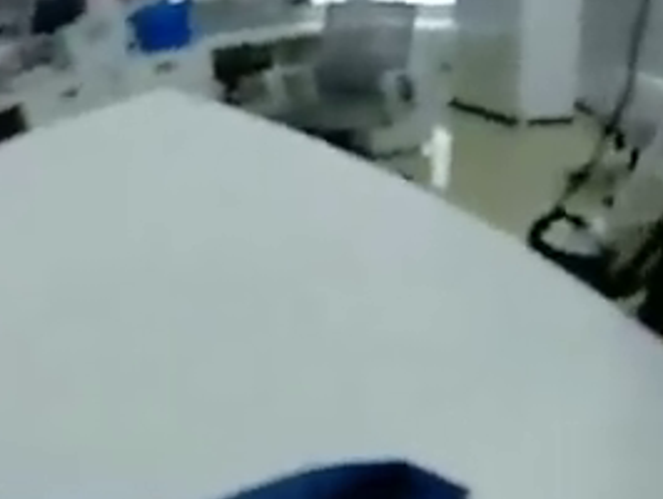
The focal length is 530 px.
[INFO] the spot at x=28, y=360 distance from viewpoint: 226 mm
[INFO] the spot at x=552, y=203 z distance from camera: 2373 mm
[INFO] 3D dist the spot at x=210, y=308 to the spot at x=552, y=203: 2410 mm
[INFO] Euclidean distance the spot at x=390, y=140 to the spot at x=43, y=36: 4258 mm
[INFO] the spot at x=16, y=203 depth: 468 mm
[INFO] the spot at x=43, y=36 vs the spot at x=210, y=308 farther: The spot at x=43, y=36
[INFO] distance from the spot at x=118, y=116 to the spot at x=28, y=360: 646 mm
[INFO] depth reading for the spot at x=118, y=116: 780 mm
